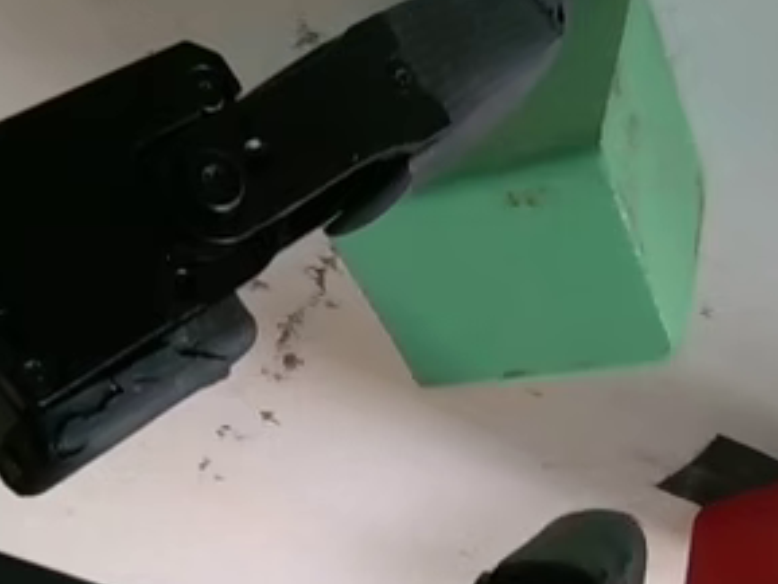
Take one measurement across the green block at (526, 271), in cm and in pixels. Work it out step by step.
True size: about 6.7 cm
Endpoints: (423, 384), (681, 102)
Size in the image = sqrt((681 - 423)^2 + (384 - 102)^2) = 382 px
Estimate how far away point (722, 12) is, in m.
0.175
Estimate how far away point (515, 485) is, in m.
0.301
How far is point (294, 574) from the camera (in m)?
0.377
